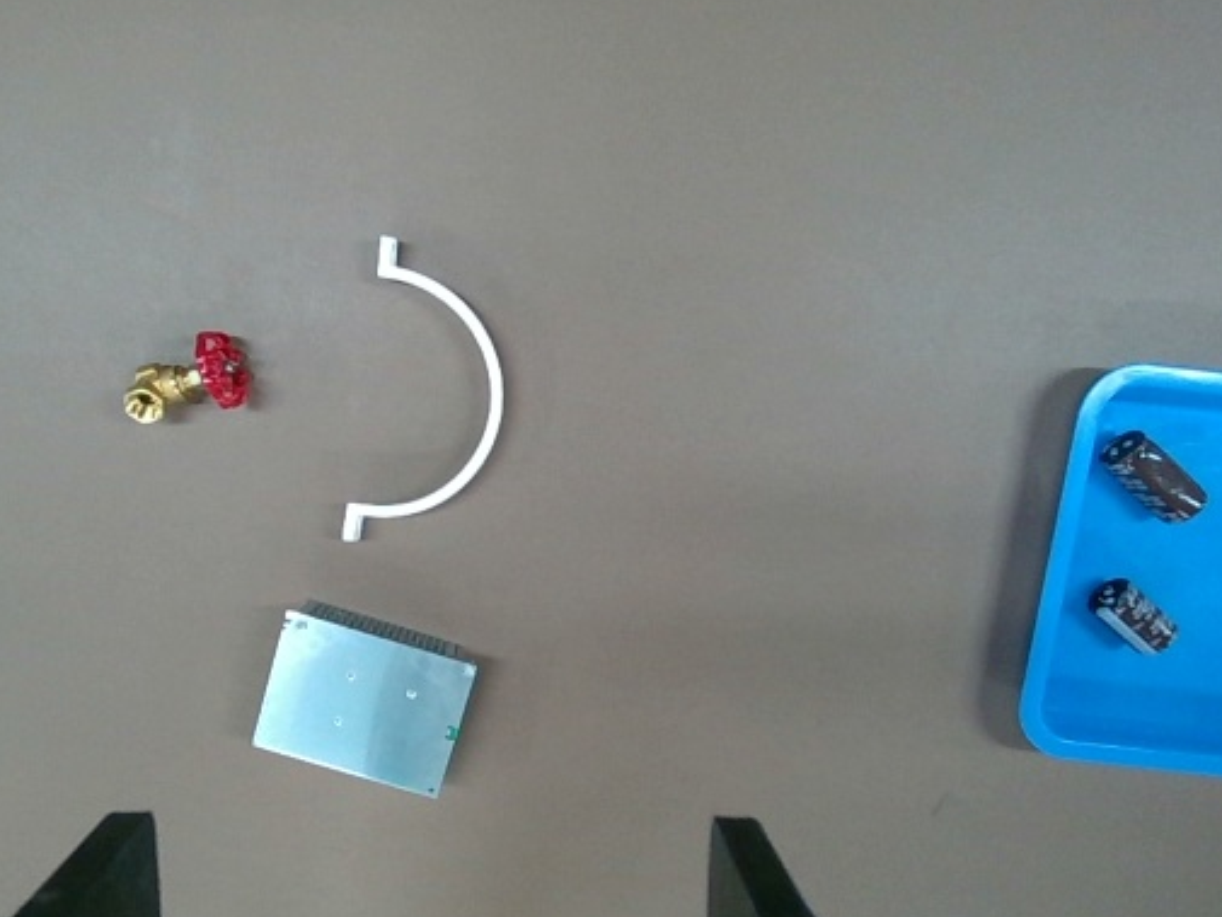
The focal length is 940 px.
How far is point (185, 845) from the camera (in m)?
0.68
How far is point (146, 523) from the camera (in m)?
0.65
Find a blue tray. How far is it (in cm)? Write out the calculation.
Location: (1056, 722)
Endpoints: (1137, 366), (1137, 765)
Apparent size = 765 - 366 = 399 px
Physical size ~ 26.4 cm
Distance = focal length * physical size / apparent size = 940 * 26.4 / 399 = 62.2 cm
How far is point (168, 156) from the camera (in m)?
0.61
